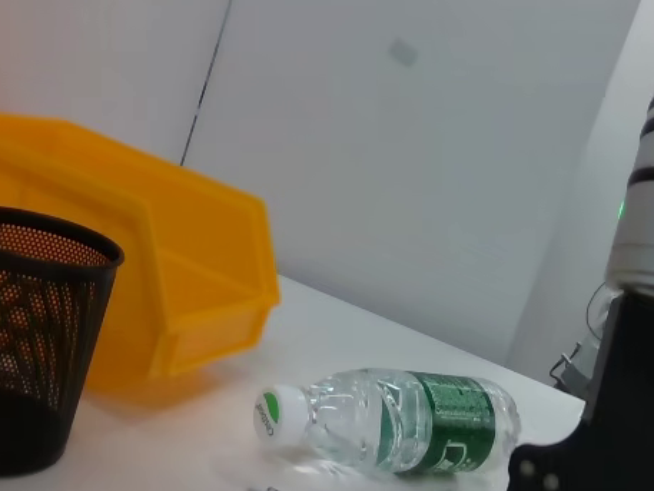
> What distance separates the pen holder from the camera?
~15.1 inches.
